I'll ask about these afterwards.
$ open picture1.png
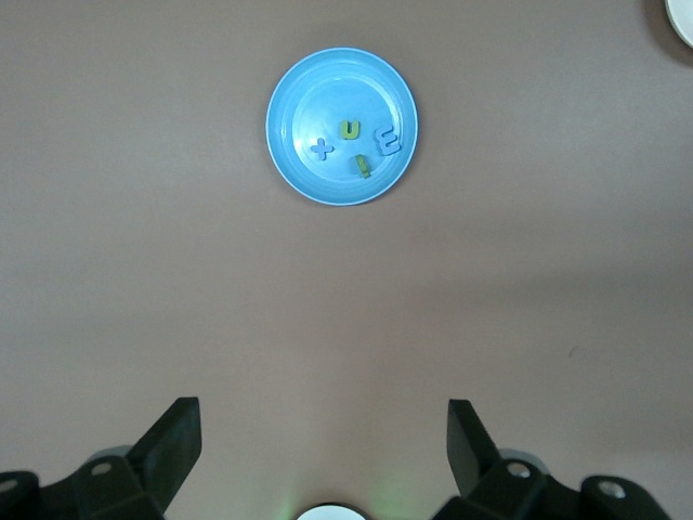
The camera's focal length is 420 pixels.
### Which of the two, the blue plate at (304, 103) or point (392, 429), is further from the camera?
Of the blue plate at (304, 103) and point (392, 429), the one sitting further away is point (392, 429).

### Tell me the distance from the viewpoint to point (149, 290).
From the lens, point (149, 290) is about 631 millimetres away.

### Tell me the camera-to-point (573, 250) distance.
Measured from the camera, point (573, 250) is 590 millimetres away.

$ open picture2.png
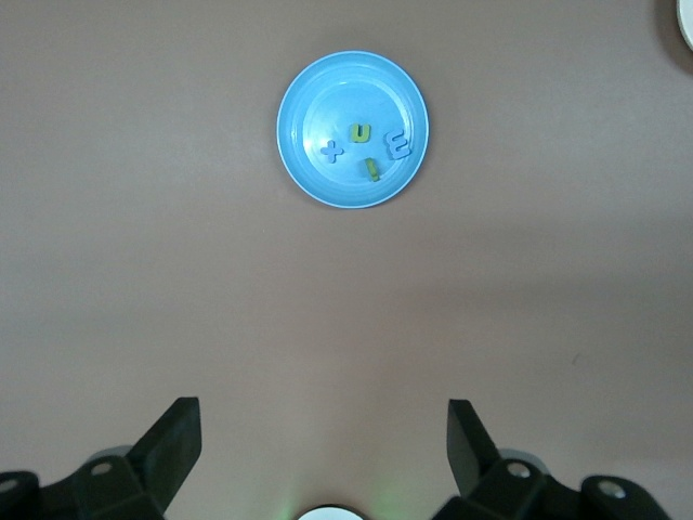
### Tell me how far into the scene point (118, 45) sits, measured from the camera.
Seen from the camera, point (118, 45) lies at a depth of 564 millimetres.

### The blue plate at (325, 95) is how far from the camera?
The depth of the blue plate at (325, 95) is 558 millimetres.

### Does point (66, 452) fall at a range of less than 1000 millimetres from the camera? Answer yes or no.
Yes

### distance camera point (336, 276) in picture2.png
Looking through the camera, point (336, 276) in picture2.png is about 613 millimetres away.

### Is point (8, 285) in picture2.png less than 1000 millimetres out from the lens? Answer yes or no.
Yes

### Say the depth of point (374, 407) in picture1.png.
The depth of point (374, 407) in picture1.png is 652 millimetres.

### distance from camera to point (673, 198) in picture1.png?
The distance from the camera to point (673, 198) in picture1.png is 570 millimetres.

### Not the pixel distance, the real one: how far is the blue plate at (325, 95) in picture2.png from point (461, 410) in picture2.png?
The distance of the blue plate at (325, 95) in picture2.png from point (461, 410) in picture2.png is about 506 millimetres.

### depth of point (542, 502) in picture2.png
The camera sees point (542, 502) in picture2.png at a depth of 96 millimetres.

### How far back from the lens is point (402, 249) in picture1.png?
Along the camera's viewing axis, point (402, 249) in picture1.png is 600 millimetres out.

